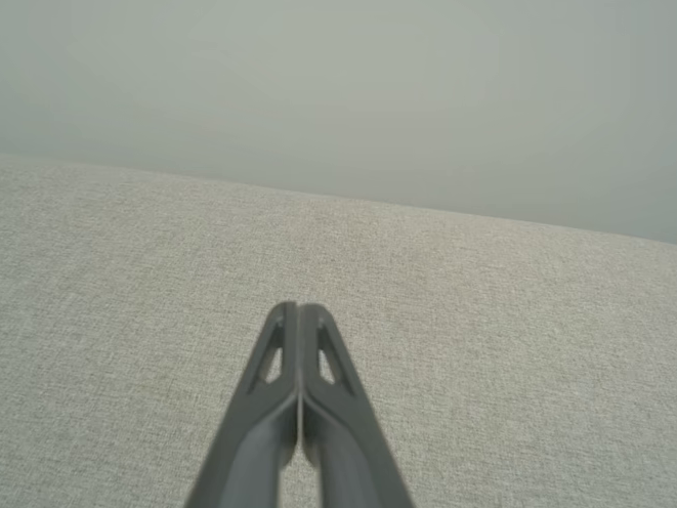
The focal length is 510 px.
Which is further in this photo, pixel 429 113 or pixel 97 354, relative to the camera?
pixel 429 113

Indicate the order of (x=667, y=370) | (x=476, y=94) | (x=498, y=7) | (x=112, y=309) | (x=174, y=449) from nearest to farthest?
(x=174, y=449) < (x=112, y=309) < (x=667, y=370) < (x=498, y=7) < (x=476, y=94)

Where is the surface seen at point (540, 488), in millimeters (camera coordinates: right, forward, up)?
(94, 243, -110)

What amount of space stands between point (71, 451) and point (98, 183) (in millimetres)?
276

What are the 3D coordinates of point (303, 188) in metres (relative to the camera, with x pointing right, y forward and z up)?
(-0.050, 0.709, 0.091)

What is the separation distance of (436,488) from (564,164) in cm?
52.7

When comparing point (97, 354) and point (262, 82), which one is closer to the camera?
point (97, 354)

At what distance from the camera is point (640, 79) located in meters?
0.59

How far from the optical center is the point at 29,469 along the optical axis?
209 mm

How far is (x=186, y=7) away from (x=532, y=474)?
1.924ft

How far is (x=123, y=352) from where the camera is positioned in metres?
0.27

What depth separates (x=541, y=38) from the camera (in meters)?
0.57

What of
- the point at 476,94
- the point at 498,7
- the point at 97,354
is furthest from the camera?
the point at 476,94

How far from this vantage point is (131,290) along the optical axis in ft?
1.01

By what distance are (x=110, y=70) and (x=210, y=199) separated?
341mm

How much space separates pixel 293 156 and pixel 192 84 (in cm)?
16.0

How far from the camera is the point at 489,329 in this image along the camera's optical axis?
33.0 centimetres

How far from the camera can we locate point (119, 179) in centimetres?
44.0

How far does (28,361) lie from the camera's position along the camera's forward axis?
253 millimetres

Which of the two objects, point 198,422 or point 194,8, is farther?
point 194,8

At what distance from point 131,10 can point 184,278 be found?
434 millimetres

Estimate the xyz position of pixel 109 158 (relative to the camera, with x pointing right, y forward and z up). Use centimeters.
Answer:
(-33.6, 71.0, 14.1)

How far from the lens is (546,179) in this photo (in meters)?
0.67
